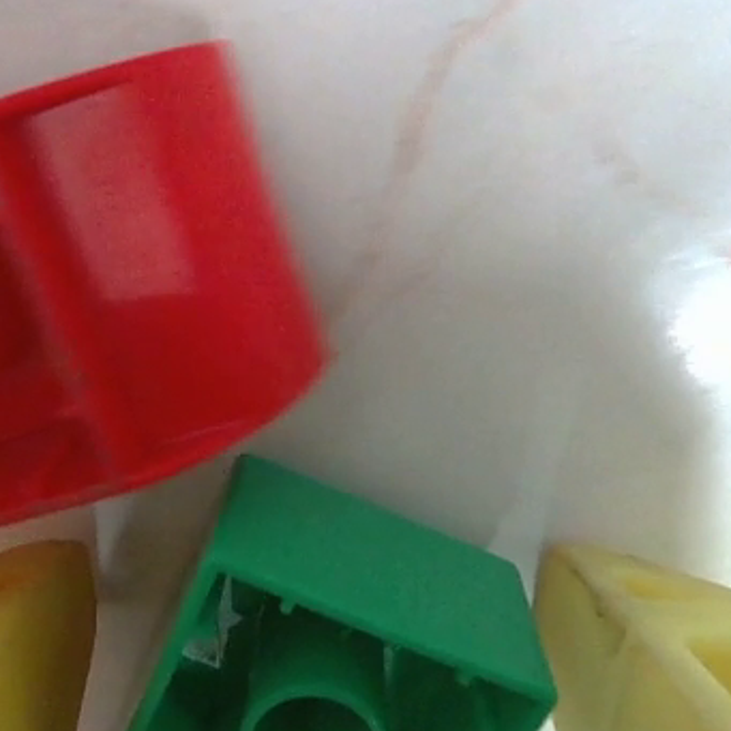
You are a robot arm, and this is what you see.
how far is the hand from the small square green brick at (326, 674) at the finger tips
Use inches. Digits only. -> 0.9
